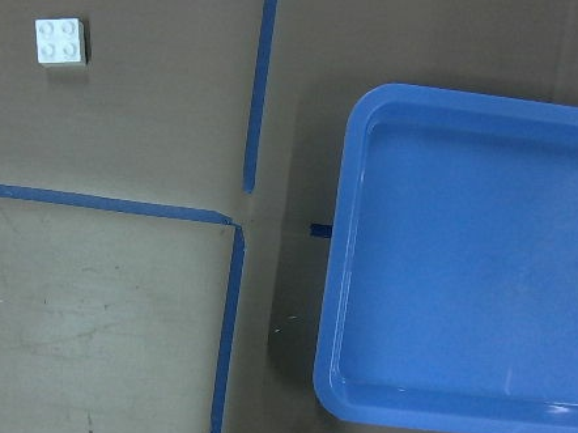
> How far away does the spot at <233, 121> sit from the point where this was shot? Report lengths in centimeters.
That's 48.6 centimeters.
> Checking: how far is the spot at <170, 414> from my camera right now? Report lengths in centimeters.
About 49.7 centimeters.
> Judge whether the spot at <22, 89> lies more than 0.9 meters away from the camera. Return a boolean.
False
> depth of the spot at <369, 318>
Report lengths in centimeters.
It's about 50.7 centimeters away.
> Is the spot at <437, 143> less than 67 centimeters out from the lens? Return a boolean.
True
